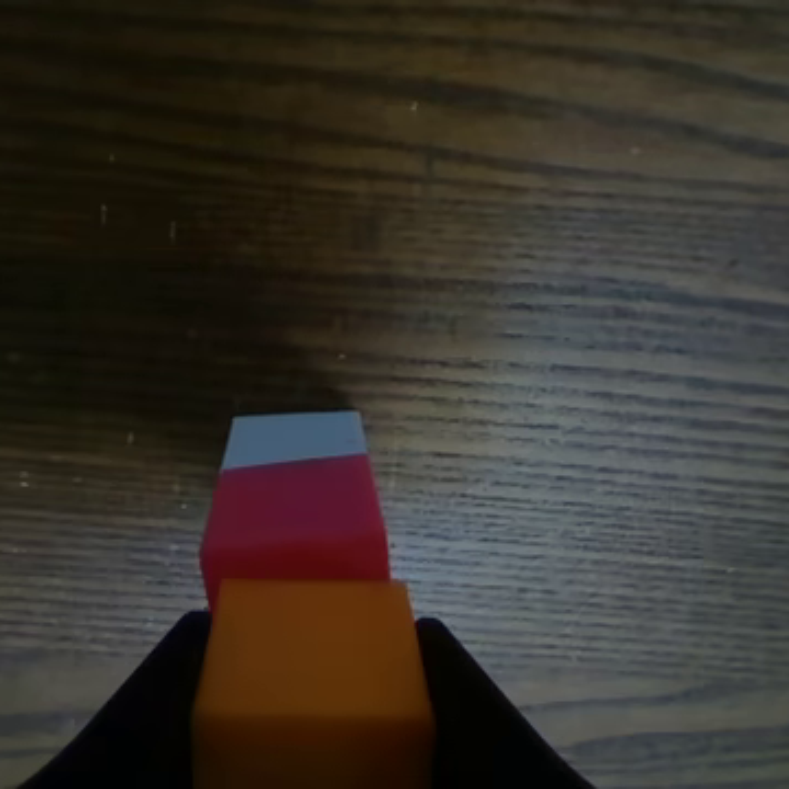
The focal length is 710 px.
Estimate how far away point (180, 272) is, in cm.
13.6
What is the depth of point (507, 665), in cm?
16.4
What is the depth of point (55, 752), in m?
0.06
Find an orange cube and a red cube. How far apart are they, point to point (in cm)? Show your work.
Orange cube: pixel (310, 700), depth ≈ 7.8 cm
Red cube: pixel (292, 527), depth ≈ 10.3 cm
Offset in the image plane ≈ 1.5 cm
Depth offset = 10.3 - 7.8 = 2.5 cm
Straight-line distance = √(offset in the image plane² + depth offset²) = √(1.5² + 2.5²) = 2.9 cm
